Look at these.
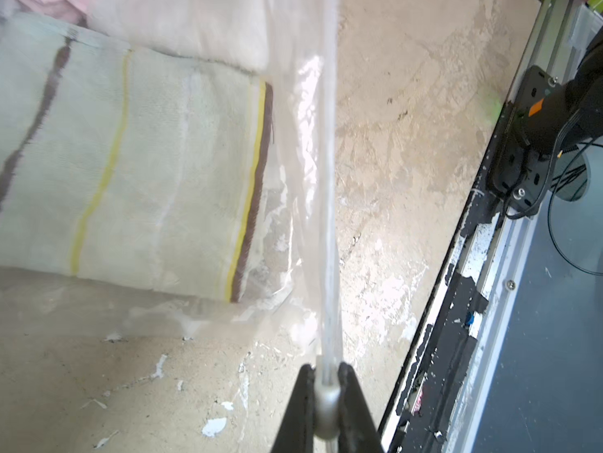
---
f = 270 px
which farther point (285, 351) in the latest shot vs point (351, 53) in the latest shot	Point (351, 53) in the latest shot.
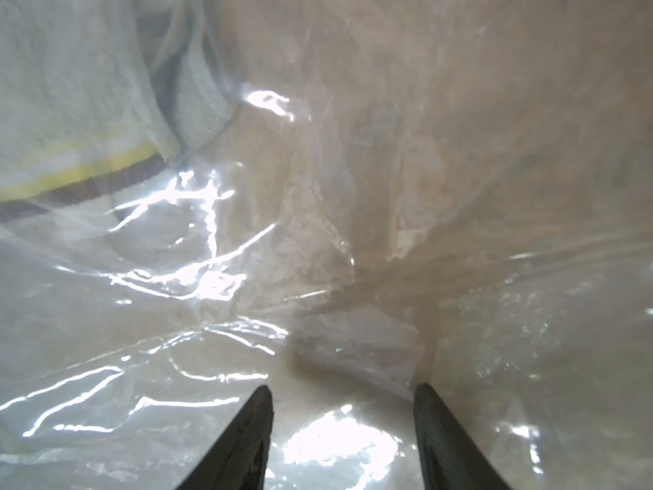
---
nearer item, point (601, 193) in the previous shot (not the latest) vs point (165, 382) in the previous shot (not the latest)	Point (165, 382) in the previous shot (not the latest).
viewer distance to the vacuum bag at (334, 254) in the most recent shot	10.1 centimeters.
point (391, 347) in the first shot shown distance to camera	25.4 centimeters.
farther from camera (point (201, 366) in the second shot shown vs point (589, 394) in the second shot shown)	Point (201, 366) in the second shot shown.
